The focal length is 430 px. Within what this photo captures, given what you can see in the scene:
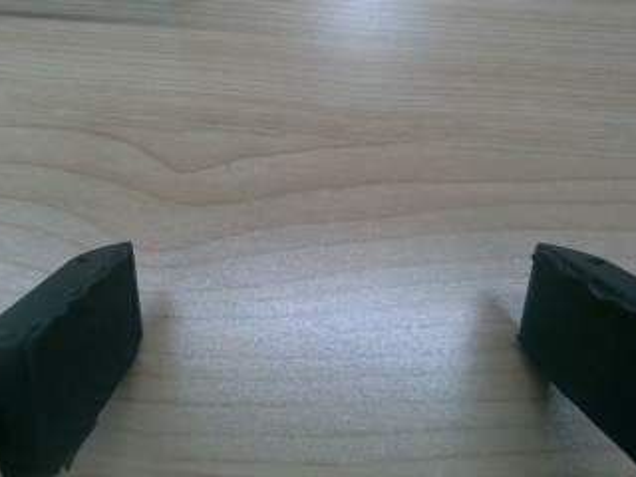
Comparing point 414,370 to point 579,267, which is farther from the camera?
point 414,370

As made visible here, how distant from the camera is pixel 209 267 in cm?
11.2

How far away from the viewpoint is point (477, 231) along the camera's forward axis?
122 millimetres

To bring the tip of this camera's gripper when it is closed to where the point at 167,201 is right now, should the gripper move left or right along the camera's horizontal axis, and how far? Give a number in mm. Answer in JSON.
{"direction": "left", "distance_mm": 45}

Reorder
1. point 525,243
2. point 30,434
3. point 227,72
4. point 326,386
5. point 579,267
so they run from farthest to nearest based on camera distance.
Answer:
point 227,72
point 525,243
point 326,386
point 579,267
point 30,434

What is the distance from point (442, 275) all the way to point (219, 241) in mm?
60

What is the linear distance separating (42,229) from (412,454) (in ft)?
0.359

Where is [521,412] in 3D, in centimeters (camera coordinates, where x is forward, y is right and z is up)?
(10.0, 4.6, -4.0)

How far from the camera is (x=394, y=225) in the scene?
121 millimetres

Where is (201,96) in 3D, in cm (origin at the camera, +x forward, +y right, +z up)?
(13.9, -3.8, 4.6)

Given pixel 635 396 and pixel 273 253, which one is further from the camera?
pixel 273 253

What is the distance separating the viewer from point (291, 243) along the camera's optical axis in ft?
0.382

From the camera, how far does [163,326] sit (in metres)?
0.104

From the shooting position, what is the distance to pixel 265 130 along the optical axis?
13.4 centimetres

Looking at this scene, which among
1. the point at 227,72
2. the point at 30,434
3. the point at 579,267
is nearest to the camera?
the point at 30,434

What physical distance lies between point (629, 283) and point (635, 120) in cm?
9.6

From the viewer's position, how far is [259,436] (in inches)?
3.70

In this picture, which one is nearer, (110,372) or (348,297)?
(110,372)

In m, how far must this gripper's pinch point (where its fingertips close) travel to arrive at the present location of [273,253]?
0.015

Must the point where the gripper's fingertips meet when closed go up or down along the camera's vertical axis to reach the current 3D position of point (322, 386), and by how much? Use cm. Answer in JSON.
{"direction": "down", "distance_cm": 2.6}

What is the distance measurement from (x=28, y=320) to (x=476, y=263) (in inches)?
4.00

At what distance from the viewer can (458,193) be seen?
5.00 inches

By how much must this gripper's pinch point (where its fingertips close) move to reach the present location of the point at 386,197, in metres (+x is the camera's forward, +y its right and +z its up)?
(0.012, 0.017, 0.020)

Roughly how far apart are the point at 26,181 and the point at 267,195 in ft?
0.231

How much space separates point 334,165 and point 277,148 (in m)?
0.018

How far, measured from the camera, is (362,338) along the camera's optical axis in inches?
4.16

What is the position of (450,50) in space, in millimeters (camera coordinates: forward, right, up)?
(155, 46, 66)
